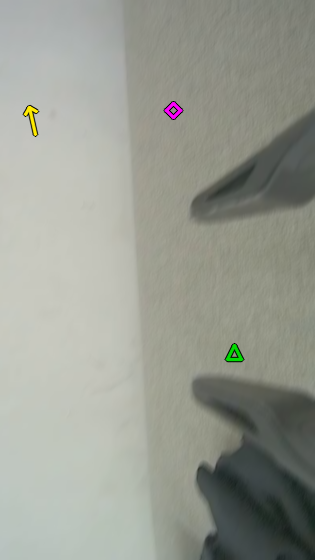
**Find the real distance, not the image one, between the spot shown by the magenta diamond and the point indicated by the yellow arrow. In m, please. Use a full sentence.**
The spot shown by the magenta diamond and the point indicated by the yellow arrow sit about 0.273 m from each other.

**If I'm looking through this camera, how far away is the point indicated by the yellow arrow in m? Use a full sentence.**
Measured from the camera, the point indicated by the yellow arrow is 0.543 m away.

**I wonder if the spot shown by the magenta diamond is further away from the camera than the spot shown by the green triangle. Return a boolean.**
true

